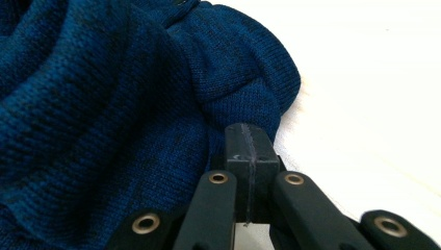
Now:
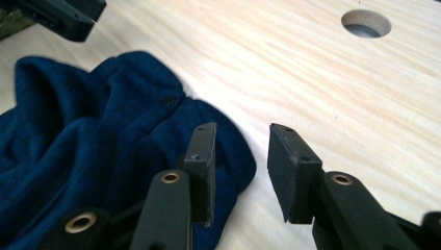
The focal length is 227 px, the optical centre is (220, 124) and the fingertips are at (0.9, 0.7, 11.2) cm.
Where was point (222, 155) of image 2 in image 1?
[258, 66]
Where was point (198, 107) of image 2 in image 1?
[219, 12]
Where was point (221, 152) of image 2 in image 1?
[256, 63]
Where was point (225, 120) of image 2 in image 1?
[255, 24]
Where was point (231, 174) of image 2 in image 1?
[272, 88]
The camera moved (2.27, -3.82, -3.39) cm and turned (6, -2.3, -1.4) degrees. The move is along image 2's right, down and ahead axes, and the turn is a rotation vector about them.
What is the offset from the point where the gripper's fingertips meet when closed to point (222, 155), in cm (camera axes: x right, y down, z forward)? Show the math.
Same point in image 1: (258, 66)
Lens distortion: small
With the camera's turn undone = (258, 66) rotated by (-6, 2.3, 1.4) degrees = (268, 91)
Shift in y = 91 - 155 = -64 px
Pixels from centre = 91 - 124 = -33 px
Depth = (focal length · move down - pixels from centre · move ahead) / shift = (227 · (-3.82) - (-33) · (-3.39)) / (-64) = (-867.14 - 111.87) / (-64) = -979.01 / (-64) = 15.3 cm
Right of the camera = (x - centre x) · depth / focal length = (222 - 220) · 15.3 / 227 = 0.1 cm
Down from the camera = (y - centre y) · depth / focal length = (155 - 124) · 15.3 / 227 = 2.1 cm
Offset = (right, down, depth) - fingertips = (0.1, 2.1, 15.3) - (0.9, 0.7, 11.2) = (-0.8, 1.4, 4.1) cm
Between the fingers? no
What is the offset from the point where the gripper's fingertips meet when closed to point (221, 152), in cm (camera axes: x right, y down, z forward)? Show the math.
Same point in image 1: (256, 63)
Lens distortion: small
With the camera's turn undone = (256, 63) rotated by (-6, 2.3, 1.4) degrees = (266, 89)
Shift in y = 89 - 152 = -63 px
Pixels from centre = 89 - 124 = -35 px
Depth = (focal length · move down - pixels from centre · move ahead) / shift = (227 · (-3.82) - (-35) · (-3.39)) / (-63) = (-867.14 - 118.65) / (-63) = -985.79 / (-63) = 15.6 cm
Right of the camera = (x - centre x) · depth / focal length = (221 - 220) · 15.6 / 227 = 0.1 cm
Down from the camera = (y - centre y) · depth / focal length = (152 - 124) · 15.6 / 227 = 1.9 cm
Offset = (right, down, depth) - fingertips = (0.1, 1.9, 15.6) - (0.9, 0.7, 11.2) = (-0.8, 1.2, 4.4) cm
Between the fingers? no
